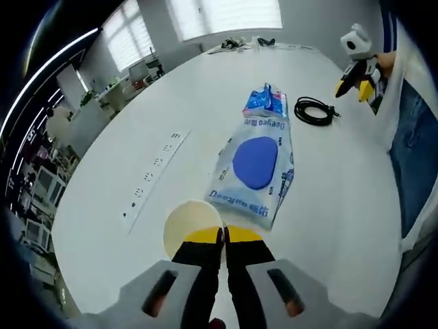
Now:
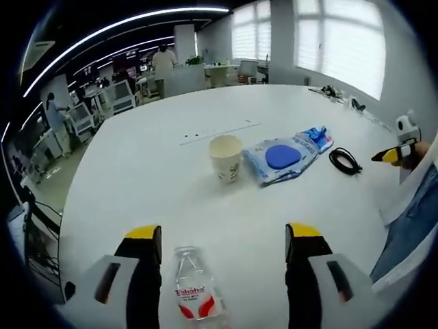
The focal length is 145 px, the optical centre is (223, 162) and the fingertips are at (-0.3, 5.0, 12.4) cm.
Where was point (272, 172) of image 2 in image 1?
[265, 196]
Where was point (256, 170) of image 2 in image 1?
[248, 211]
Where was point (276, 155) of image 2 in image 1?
[251, 168]
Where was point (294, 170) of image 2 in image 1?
[286, 170]
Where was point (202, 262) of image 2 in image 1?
out of view
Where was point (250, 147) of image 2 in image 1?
[212, 182]
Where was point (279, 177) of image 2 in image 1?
[279, 196]
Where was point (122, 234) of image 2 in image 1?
out of view
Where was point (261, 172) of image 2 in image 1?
[255, 208]
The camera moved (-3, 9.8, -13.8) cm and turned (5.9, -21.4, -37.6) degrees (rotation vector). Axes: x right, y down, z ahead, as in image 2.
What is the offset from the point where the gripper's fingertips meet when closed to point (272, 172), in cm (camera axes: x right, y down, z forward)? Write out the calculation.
In image 1: (265, 196)
Lens distortion: small
Corrected for the turn = (265, 196) rotated by (-5.9, 21.4, 37.6) degrees = (289, 261)
Parallax in y = 261 − 172 = 89 px
Pixels from centre = 261 − 162 = 99 px
Depth = (focal length × move down − pixels from centre × move ahead) / parallax = (145 × 9.8 − 99 × (-13.8)) / 89 = (1421 − (-1366.2)) / 89 = 2787.2 / 89 = 31.3 cm
Right of the camera ≈ 11.0 cm
Down from the camera ≈ 2.2 cm
Offset = (right, down, depth) − fingertips = (11.0, 2.2, 31.3) − (-0.3, 5.0, 12.4) = (11.3, -2.8, 18.9) cm
Would closing now pinch that exact spot? no
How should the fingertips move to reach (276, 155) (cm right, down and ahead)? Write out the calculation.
In image 1: (251, 168)
Lens distortion: small
Corrected for the turn = (251, 168) rotated by (-5.9, 21.4, 37.6) degrees = (294, 222)
Parallax in y = 222 − 155 = 67 px
Pixels from centre = 222 − 162 = 60 px
Depth = (focal length × move down − pixels from centre × move ahead) / parallax = (145 × 9.8 − 60 × (-13.8)) / 67 = (1421 − (-828)) / 67 = 2249 / 67 = 33.6 cm
Right of the camera ≈ 12.8 cm
Down from the camera ≈ -1.6 cm
Offset = (right, down, depth) − fingertips = (12.8, -1.6, 33.6) − (-0.3, 5.0, 12.4) = (13.1, -6.6, 21.2) cm
Would closing now pinch that exact spot? no
